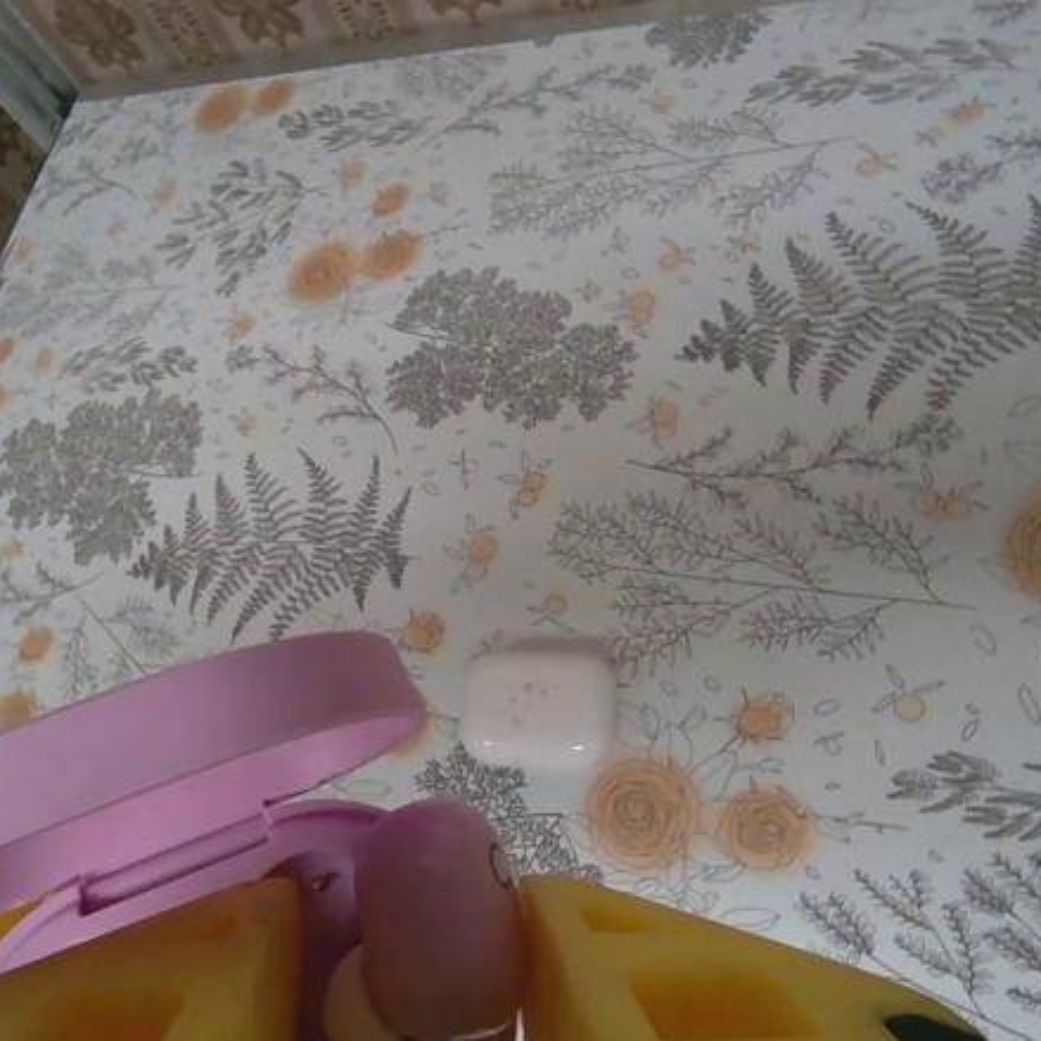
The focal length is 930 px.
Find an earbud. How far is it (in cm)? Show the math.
Location: (432, 973)
Edge pixels: (361, 925), (523, 961)
Size in the image = sqrt((523 - 361)^2 + (961 - 925)^2) = 166 px
Physical size: about 1.5 cm
Depth = focal length * physical size / size in the image = 930 * 1.5 / 166 = 8.4 cm
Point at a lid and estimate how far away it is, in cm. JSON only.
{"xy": [181, 757], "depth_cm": 6.6}
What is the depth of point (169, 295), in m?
0.550
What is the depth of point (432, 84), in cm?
52.6
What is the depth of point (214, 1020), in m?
0.065
